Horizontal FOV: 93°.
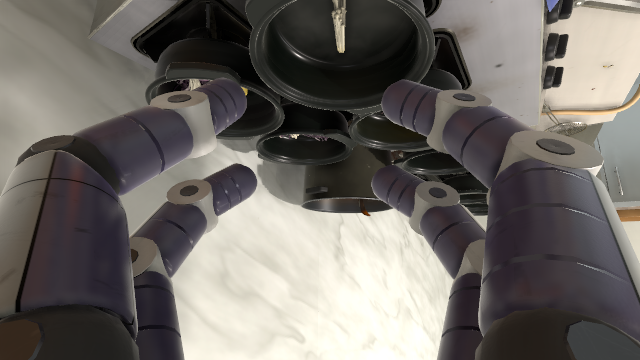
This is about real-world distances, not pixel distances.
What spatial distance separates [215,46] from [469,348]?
1.299 ft

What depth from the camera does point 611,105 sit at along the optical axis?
846 millimetres

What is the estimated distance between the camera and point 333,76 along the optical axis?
1.372 ft

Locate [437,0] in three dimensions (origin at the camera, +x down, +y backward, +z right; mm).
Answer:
(-216, -367, 141)

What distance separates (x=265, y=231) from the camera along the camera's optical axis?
2.534 feet

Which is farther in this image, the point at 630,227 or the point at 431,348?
the point at 630,227

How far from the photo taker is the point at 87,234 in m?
0.072

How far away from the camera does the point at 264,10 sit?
0.263 m

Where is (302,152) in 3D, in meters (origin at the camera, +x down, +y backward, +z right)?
(-0.063, -0.696, -0.040)

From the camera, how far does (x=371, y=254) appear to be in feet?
4.135

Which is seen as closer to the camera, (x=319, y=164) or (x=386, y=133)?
(x=386, y=133)

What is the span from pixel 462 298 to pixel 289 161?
0.583 metres

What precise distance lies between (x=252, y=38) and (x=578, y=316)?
309mm

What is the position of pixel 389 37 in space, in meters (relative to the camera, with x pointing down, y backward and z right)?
(-0.171, -0.368, 0.084)

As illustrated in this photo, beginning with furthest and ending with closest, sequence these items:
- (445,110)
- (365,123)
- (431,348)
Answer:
(431,348) → (365,123) → (445,110)

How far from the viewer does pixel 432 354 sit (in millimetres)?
1762

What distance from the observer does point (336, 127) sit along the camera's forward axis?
55.3 cm

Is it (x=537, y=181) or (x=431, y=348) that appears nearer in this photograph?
(x=537, y=181)

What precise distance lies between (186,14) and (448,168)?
0.630 metres

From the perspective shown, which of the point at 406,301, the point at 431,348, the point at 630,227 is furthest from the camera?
the point at 630,227

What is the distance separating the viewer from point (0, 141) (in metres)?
0.396

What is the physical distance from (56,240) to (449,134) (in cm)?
14.5

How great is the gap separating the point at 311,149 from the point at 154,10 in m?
0.393
